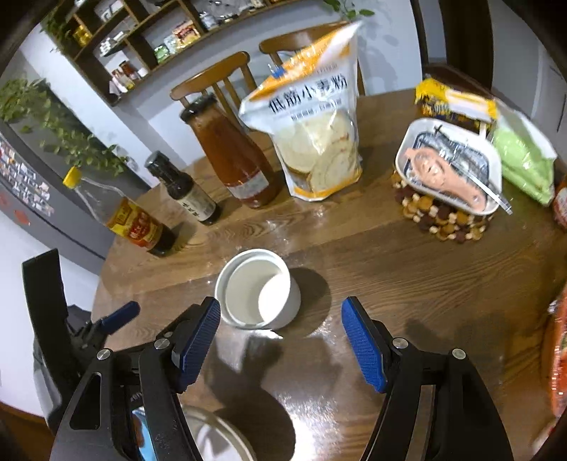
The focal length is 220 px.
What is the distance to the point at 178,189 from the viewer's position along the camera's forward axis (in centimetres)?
29.7

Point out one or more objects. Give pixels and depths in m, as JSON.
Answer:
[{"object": "beaded trivet", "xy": [443, 217], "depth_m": 0.201}, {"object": "patterned dish", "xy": [449, 166], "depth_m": 0.197}]

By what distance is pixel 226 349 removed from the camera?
255mm

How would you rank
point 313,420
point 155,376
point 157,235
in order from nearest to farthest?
point 155,376, point 313,420, point 157,235

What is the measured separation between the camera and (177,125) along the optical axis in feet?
3.715

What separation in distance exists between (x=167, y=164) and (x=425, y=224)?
1.158ft

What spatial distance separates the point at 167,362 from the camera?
0.219ft

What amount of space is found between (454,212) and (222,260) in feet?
1.074

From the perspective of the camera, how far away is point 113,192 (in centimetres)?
27.0

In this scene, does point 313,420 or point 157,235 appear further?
point 157,235

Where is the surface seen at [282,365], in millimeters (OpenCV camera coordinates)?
(1, 141, 222)

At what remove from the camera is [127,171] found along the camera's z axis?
1.144 m

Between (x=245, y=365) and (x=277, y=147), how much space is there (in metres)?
0.265

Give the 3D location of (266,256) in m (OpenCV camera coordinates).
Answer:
(-0.016, 0.014, 0.228)

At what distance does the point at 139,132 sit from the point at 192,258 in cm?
117.9

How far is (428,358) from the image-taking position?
64 millimetres

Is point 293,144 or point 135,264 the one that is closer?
point 293,144

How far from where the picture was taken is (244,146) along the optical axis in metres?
0.259
